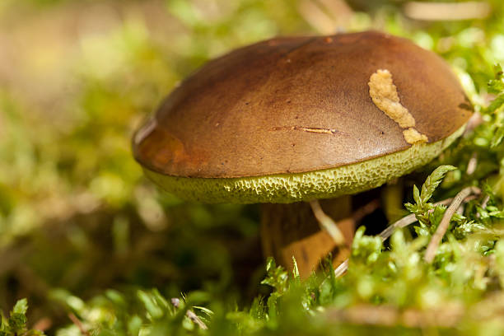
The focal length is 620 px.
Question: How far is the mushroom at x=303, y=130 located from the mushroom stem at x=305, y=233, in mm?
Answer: 35 mm

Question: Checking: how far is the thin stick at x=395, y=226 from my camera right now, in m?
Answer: 0.125 m

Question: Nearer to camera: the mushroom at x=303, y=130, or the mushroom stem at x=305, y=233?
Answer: the mushroom

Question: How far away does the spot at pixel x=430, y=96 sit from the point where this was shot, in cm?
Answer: 12.4 cm

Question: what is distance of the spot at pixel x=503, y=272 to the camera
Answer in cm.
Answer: 10.2 cm

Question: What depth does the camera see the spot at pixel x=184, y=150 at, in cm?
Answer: 12.4 cm

